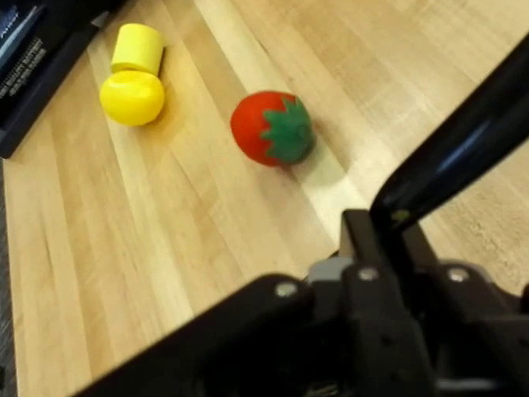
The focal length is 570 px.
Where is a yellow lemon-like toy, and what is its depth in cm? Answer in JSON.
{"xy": [131, 98], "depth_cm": 42.8}
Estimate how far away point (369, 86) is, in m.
0.32
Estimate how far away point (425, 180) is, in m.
0.13
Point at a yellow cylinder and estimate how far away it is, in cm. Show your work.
Location: (138, 49)
Endpoints: (115, 47), (163, 51)
Size in pixels = √((163 - 115)² + (51 - 47)²) = 48 px
Physical size ≈ 3.9 cm
Depth = focal length · physical size / size in pixels = 570 · 3.9 / 48 = 46.3 cm
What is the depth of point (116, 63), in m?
0.45
